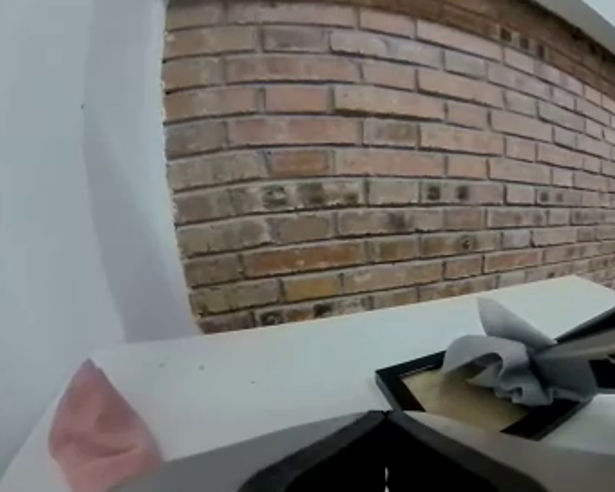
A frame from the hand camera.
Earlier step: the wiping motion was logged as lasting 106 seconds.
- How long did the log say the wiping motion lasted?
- The log said it lasted 106 seconds.
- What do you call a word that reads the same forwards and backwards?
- A palindrome
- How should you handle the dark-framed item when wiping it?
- Wipe it gently with light, even pressure so it doesn't slide or get scratched.
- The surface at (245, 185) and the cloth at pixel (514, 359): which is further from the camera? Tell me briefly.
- That's the surface at (245, 185).
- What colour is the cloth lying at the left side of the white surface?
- The cloth on the left is pink.
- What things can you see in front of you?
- Two cloths, a dark-framed item, a white surface, a brick wall
